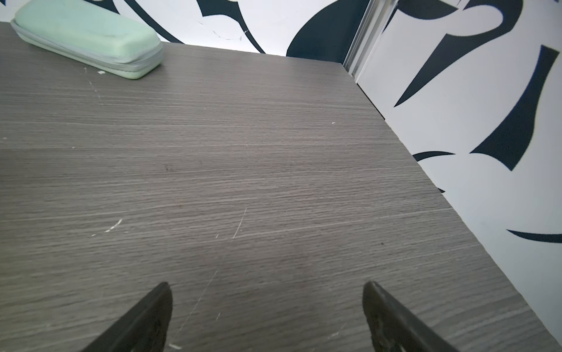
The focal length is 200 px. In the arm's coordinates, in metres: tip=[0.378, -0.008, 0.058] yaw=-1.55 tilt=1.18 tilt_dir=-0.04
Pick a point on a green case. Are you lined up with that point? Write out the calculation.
Green case: at (69, 27)
Where the gripper would land, going straight down: (260, 305)
Gap right in the picture ≈ -0.227 m
Gap up in the picture ≈ 0.243 m
Picture right, in the arm's axes = (cos(yaw), sin(yaw)) = (cos(-1.55), sin(-1.55)) = (0.021, -1.000)
Picture up, in the arm's axes = (-sin(yaw), cos(yaw)) = (1.000, 0.021)
Move = gap right × picture right + gap up × picture up = -0.227 × (0.021, -1.000) + 0.243 × (1.000, 0.021) = (0.238, 0.232) m
New position = tip + move = (0.378, -0.008) + (0.238, 0.232) = (0.616, 0.224) m
Distance to move = √(0.238² + 0.232²) = 0.332 m
Lined up (within 0.02 m)? 0.332 ≥ 0.02, so no
